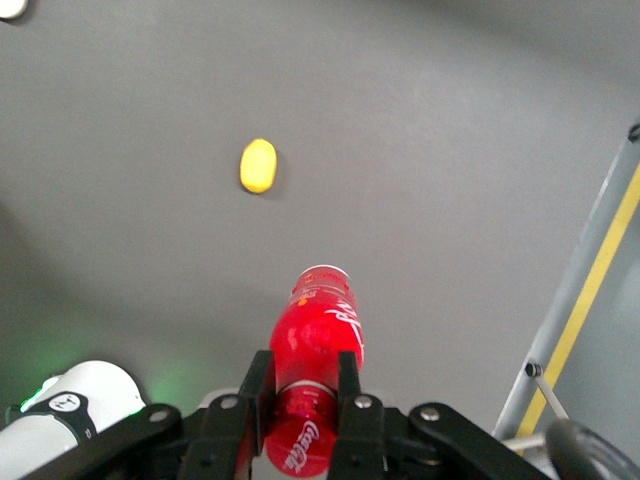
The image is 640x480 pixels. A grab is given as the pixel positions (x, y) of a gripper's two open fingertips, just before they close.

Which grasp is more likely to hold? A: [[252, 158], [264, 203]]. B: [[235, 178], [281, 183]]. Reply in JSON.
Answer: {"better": "B", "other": "finger_hits_object"}

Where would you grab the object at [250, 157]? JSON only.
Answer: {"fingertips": [[238, 166], [282, 167]]}

